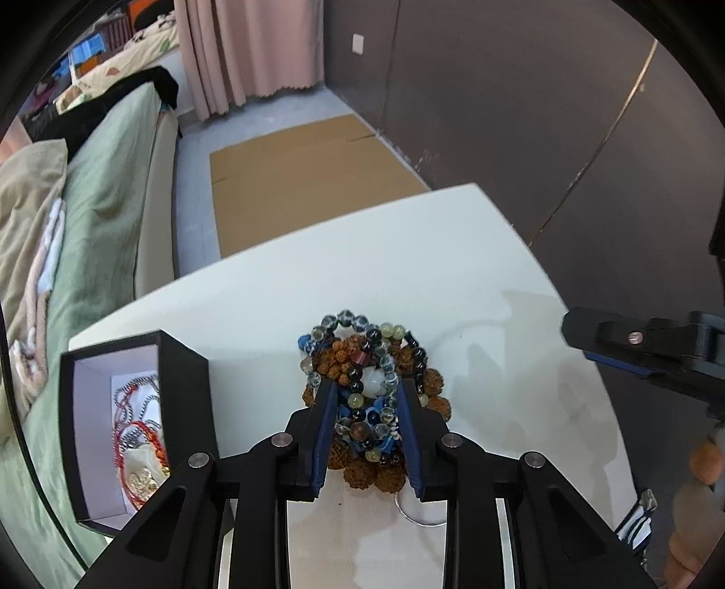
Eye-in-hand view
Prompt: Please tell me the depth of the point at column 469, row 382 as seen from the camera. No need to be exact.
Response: 17 centimeters

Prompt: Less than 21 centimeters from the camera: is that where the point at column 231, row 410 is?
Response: yes

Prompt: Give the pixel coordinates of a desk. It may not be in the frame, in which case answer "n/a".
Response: column 408, row 281

